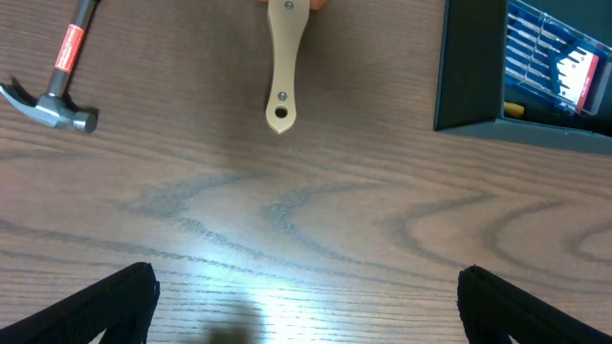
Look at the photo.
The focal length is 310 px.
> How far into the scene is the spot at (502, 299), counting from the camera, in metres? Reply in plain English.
Measured from the camera, the spot at (502, 299) is 0.075m away.
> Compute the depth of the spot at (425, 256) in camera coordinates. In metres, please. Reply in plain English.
Seen from the camera, the spot at (425, 256) lies at a depth of 0.289m.
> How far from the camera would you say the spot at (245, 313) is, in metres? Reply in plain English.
The picture puts the spot at (245, 313) at a depth of 0.264m.
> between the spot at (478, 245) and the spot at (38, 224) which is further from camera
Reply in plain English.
Of the spot at (478, 245) and the spot at (38, 224), the camera is farther from the spot at (478, 245).
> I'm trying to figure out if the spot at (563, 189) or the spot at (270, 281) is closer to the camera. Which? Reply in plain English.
Between the spot at (563, 189) and the spot at (270, 281), the one closer to the camera is the spot at (270, 281).
